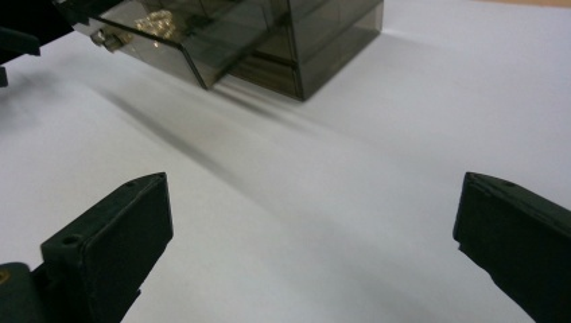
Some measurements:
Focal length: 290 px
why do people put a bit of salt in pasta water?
It seasons the pasta as it cooks so it tastes better.

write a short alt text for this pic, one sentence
A gripper's dark fingers over a white surface, with a tinted see-through container holding something gold near the top.

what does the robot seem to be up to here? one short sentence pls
It looks like it's opening or closing a drawer, or handling what's inside it.

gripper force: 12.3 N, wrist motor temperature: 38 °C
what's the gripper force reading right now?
12.3 N

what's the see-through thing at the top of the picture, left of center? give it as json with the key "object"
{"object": "smoky clear drawer unit"}

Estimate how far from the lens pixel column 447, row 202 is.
172 mm from the camera.

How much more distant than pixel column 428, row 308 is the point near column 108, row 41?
Just about 78 mm.

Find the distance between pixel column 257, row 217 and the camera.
The depth is 190 mm.

